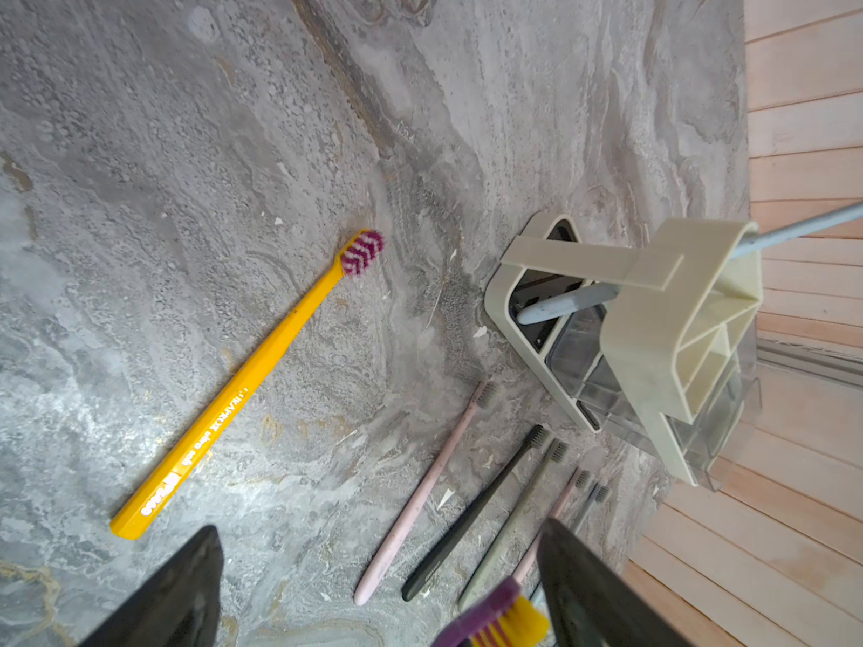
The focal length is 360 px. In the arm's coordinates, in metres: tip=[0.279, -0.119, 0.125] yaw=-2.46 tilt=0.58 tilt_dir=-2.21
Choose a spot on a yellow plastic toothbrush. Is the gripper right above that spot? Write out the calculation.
Yellow plastic toothbrush: pixel (132, 520)
Spot straight below the gripper: (267, 378)
Offset right in the image ~ -0.065 m
Offset up in the image ~ -0.047 m
Image right, in the arm's axes = (cos(yaw), sin(yaw)) = (cos(-2.46), sin(-2.46)) = (-0.777, -0.630)
Image up, in the arm's axes = (-sin(yaw), cos(yaw)) = (0.630, -0.777)
Move = offset right * image right + offset up * image up = -0.065 * (-0.777, -0.630) + (-0.047) * (0.630, -0.777) = (0.021, 0.077) m
Target = tip + move = (0.279, -0.119) + (0.021, 0.077) = (0.300, -0.042) m
Length of the move = sqrt(0.021**2 + 0.077**2) = 0.080 m
Lined up (within 0.02 m)? 0.080 >= 0.02, so no
